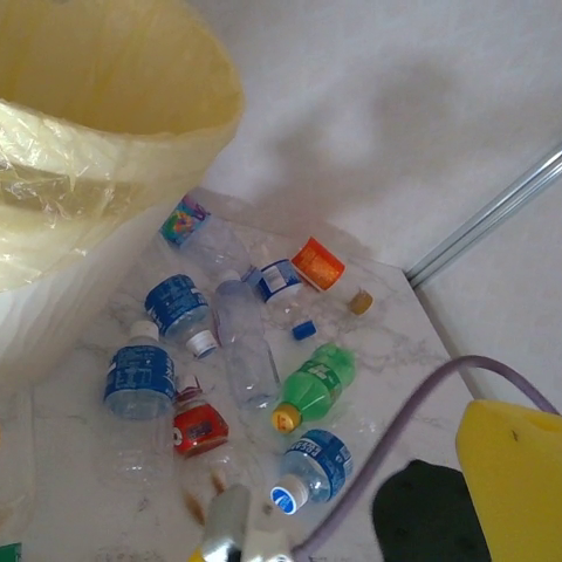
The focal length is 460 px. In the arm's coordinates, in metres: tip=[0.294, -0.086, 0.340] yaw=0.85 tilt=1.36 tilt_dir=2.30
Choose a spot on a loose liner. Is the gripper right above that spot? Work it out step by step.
Loose liner: at (26, 176)
Where the gripper would land: below the picture
Gap right in the picture ≈ -0.068 m
Gap up in the picture ≈ 0.120 m
Picture right, in the arm's axes = (cos(yaw), sin(yaw)) = (cos(0.85), sin(0.85)) = (0.660, 0.751)
Picture up, in the arm's axes = (-sin(yaw), cos(yaw)) = (-0.751, 0.660)
Move = gap right × picture right + gap up × picture up = -0.068 × (0.660, 0.751) + 0.120 × (-0.751, 0.660) = (-0.135, 0.028) m
Goal = tip + move = (0.294, -0.086) + (-0.135, 0.028) = (0.159, -0.058) m
Distance to move = √((-0.135)² + 0.028²) = 0.138 m
Lined up (within 0.02 m)? 0.138 ≥ 0.02, so no
